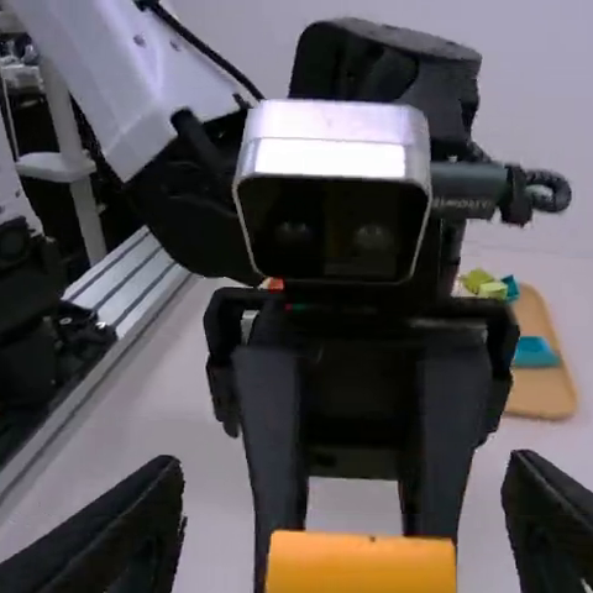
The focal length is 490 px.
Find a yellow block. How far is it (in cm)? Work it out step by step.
Position in the image: (361, 565)
Edge pixels: (267, 561), (456, 561)
Apparent span = 456 - 267 = 189 px
Physical span ≈ 3.2 cm
Distance from the camera = focal length * physical span / apparent span = 490 * 3.2 / 189 = 8.3 cm
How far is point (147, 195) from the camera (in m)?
0.230
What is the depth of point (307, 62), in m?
0.186
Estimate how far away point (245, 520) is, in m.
0.390
